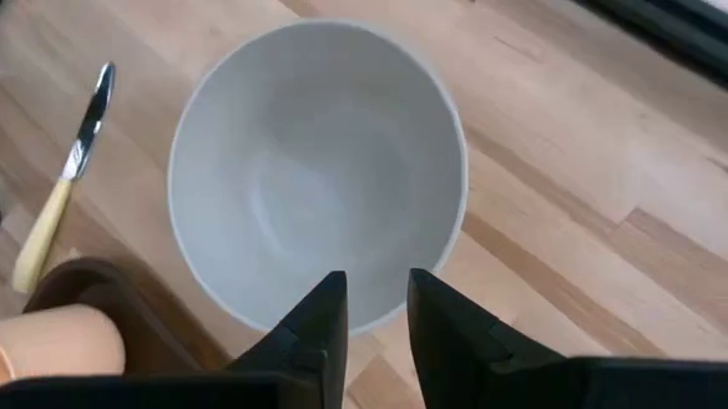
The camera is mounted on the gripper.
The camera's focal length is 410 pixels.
Would panning the wrist camera slightly left bring the cup at (18, 354) nearer the image centre? Return JSON. Answer: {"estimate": "yes"}
With pixel x increasing to the right, is the image centre's x minus the cup at (18, 354)'s x-coordinate positive or negative? Return JSON. Answer: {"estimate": "positive"}
If the image were displayed upside down on a monitor, which of the cup at (18, 354) or the knife at (64, 195) would a viewer see further down the screen? Return JSON. Answer: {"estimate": "the knife"}
